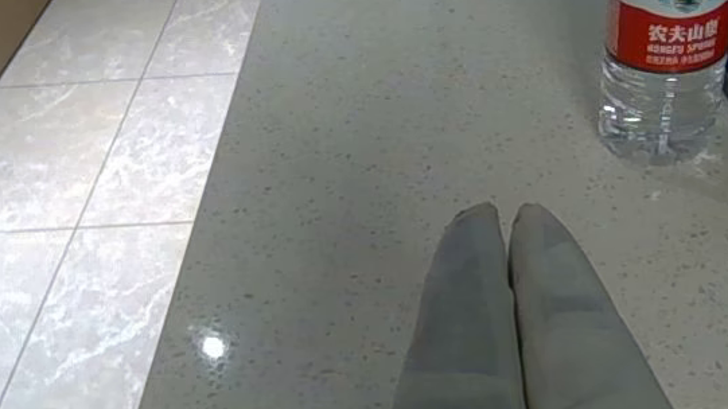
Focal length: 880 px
Q: Need depth of the spot at pixel x=497, y=45 from the camera. In m, please.
A: 0.62m
Q: Need depth of the spot at pixel x=205, y=59 from the camera. In m, please.
A: 2.68m
Q: Need depth of the spot at pixel x=329, y=171 from the camera. In m, please.
A: 0.52m
Q: Need depth of the spot at pixel x=24, y=327 from the camera. In m, please.
A: 1.78m
Q: Need depth of the spot at pixel x=170, y=77 from the camera. In m, please.
A: 2.61m
Q: Need depth of the spot at pixel x=155, y=46 from the camera. In m, please.
A: 2.78m
Q: Along the viewing direction, how far away is the spot at pixel x=74, y=14, in m?
A: 3.04m
Q: Distance, the spot at pixel x=170, y=77 to the spot at pixel x=24, y=327, in m?
A: 1.04m
